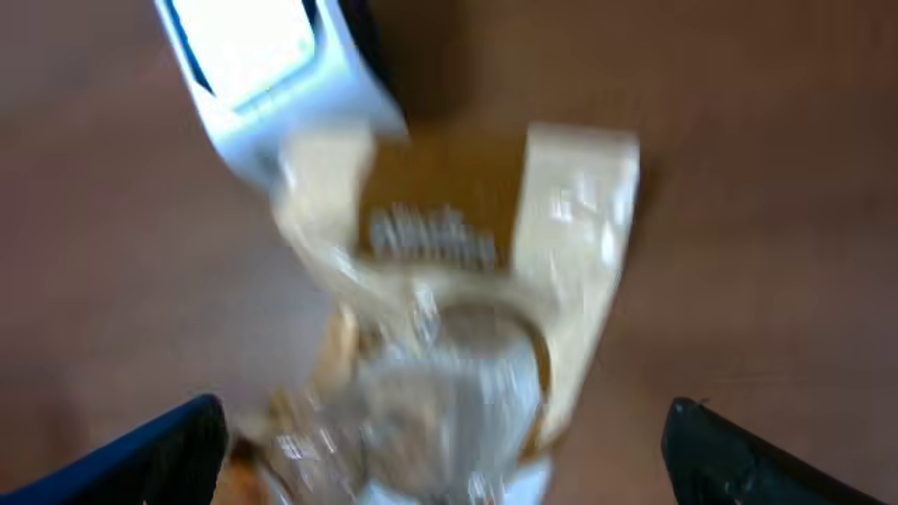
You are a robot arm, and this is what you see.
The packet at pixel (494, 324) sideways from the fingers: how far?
0.8 inches right.

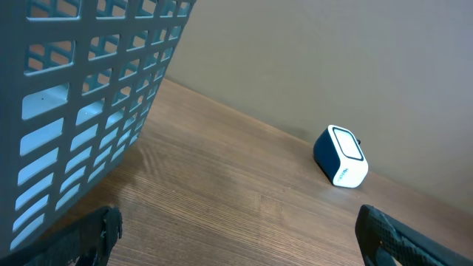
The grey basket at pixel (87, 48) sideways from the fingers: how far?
2.9 inches left.

